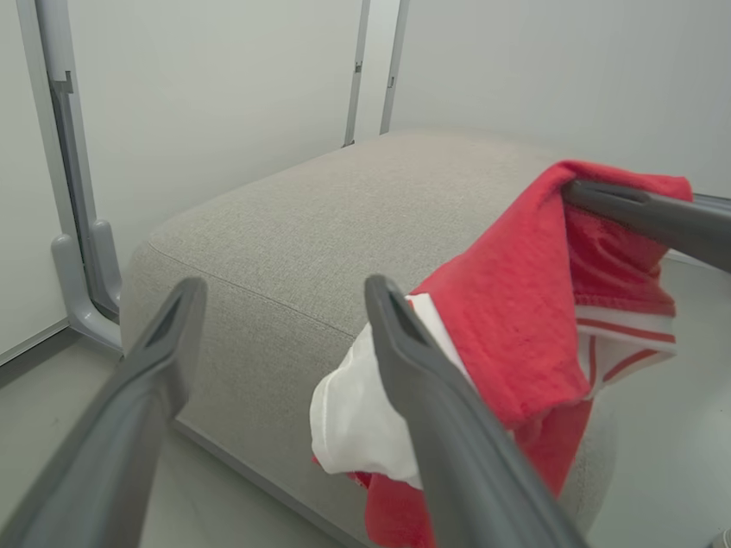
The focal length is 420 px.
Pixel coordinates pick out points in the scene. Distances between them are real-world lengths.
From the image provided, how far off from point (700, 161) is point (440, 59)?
0.770 m

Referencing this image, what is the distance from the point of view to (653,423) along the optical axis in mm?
867

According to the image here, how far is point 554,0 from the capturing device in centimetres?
118.5

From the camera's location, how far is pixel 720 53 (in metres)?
1.121

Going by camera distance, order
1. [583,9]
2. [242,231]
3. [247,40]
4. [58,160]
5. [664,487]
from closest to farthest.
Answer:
[242,231], [58,160], [664,487], [247,40], [583,9]

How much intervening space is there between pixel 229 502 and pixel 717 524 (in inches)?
28.86

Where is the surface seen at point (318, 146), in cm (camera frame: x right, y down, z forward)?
(-16.1, -43.8, 141.6)

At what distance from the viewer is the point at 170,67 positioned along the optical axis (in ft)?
2.473

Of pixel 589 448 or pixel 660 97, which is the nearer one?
pixel 589 448

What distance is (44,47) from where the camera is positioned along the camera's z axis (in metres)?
0.541

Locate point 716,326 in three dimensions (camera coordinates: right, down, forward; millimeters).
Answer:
(919, 137, 1230)

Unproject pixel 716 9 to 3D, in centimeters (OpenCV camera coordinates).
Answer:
(85.4, -64.5, 108.3)

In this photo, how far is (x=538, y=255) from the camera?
172mm

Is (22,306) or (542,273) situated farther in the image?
(22,306)

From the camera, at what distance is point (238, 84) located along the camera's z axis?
3.122ft

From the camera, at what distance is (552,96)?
1.290 m

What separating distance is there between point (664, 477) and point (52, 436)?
995mm

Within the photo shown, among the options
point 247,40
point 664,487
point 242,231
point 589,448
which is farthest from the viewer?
point 247,40

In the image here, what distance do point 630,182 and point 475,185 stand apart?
0.528 metres

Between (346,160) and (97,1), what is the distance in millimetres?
489

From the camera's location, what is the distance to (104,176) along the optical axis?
0.704 m

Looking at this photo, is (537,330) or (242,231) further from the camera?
(242,231)

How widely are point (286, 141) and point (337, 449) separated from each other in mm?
1149
